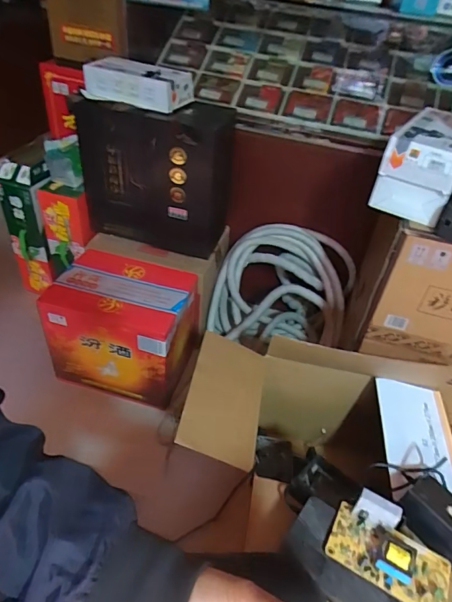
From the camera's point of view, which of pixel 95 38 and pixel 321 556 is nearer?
pixel 321 556

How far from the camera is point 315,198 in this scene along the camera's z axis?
48.57 inches

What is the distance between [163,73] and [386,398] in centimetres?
85.3

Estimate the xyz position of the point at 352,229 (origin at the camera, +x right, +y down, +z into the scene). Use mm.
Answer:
(373, -213, 1256)

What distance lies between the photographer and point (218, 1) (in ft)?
3.650

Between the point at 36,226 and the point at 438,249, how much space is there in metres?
1.020

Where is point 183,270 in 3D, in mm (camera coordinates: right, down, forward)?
(-112, -83, 1140)

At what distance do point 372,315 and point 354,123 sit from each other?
1.715 ft

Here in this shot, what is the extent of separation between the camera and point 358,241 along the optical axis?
1.268 m

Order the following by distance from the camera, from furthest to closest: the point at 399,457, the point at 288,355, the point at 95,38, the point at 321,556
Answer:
1. the point at 95,38
2. the point at 288,355
3. the point at 399,457
4. the point at 321,556

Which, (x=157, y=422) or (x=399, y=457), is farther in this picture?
(x=157, y=422)

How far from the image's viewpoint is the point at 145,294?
1.045 m

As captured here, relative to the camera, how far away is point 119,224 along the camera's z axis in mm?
1209

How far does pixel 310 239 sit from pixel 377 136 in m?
0.309

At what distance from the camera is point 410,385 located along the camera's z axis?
897 millimetres

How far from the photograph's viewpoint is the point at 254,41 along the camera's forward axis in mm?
1123

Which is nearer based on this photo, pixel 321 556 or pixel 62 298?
pixel 321 556

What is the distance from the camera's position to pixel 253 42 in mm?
1123

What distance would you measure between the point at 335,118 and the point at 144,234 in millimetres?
591

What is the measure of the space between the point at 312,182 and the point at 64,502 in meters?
1.072

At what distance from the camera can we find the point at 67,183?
1134 millimetres

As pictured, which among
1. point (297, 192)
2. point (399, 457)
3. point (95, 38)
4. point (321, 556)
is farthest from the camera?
point (297, 192)

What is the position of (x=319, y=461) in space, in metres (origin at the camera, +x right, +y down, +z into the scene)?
(0.160, 0.275, 0.727)
